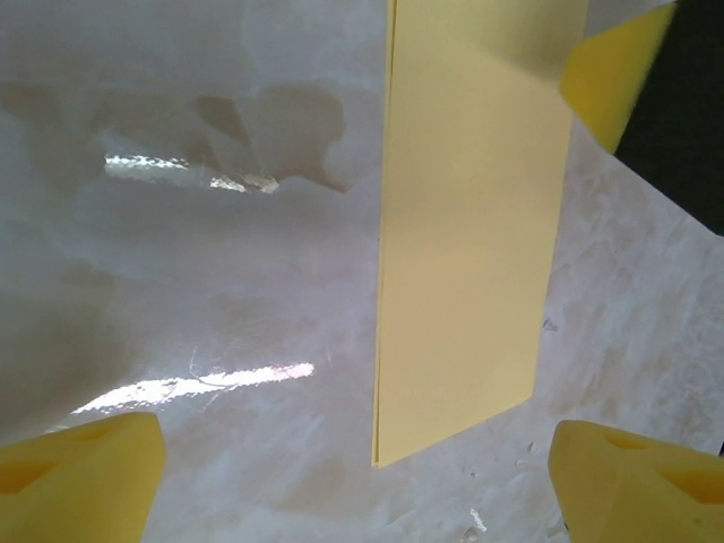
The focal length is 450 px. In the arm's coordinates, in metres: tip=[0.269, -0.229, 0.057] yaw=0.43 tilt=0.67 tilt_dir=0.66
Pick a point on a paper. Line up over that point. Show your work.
Paper: at (470, 226)
Where the gripper would land: (263, 357)
Gap right in the image ≈ 0.082 m
Gap up in the image ≈ 0.028 m
Image right, in the arm's axes = (cos(yaw), sin(yaw)) = (cos(0.43), sin(0.43)) = (0.909, 0.417)
Image up, in the arm's axes = (-sin(yaw), cos(yaw)) = (-0.417, 0.909)
Move = gap right * image right + gap up * image up = 0.082 * (0.909, 0.417) + 0.028 * (-0.417, 0.909) = (0.063, 0.060) m
Goal = tip + move = (0.269, -0.229) + (0.063, 0.060) = (0.332, -0.169) m
Length of the move = sqrt(0.063^2 + 0.060^2) = 0.087 m
Lined up already (within 0.02 m)? 0.087 >= 0.02, so no
